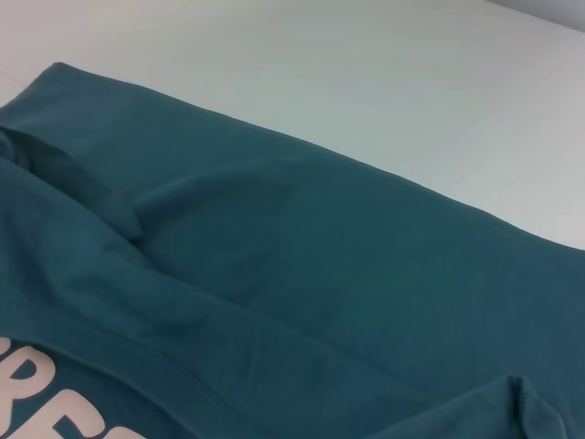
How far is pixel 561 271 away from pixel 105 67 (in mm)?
475

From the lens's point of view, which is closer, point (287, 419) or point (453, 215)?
point (287, 419)

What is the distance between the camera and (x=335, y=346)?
343 mm

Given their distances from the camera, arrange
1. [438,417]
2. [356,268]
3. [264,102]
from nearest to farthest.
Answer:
1. [438,417]
2. [356,268]
3. [264,102]

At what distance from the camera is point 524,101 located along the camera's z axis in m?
0.585

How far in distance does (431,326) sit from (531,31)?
51.1 centimetres

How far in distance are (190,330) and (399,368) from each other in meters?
0.129

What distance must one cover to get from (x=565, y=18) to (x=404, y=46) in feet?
0.815

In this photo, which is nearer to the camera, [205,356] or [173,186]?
[205,356]

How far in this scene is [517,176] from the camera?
489 mm

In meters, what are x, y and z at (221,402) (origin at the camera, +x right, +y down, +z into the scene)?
(-0.043, 0.101, 0.309)

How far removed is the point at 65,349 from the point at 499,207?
0.340 meters

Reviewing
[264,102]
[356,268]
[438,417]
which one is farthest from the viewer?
[264,102]

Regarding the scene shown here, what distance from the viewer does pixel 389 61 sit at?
0.631 m

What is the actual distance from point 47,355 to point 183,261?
102 mm

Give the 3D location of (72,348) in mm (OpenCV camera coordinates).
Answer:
(-131, 74, 325)

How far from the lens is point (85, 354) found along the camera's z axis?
0.323 meters

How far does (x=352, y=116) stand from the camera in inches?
21.39

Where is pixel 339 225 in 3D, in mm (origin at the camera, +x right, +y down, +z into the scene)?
(32, 3, 424)

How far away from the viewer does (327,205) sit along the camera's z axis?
17.33 inches

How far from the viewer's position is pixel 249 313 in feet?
1.156

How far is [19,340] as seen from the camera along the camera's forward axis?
0.332 meters

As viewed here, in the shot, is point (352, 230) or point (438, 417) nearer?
point (438, 417)
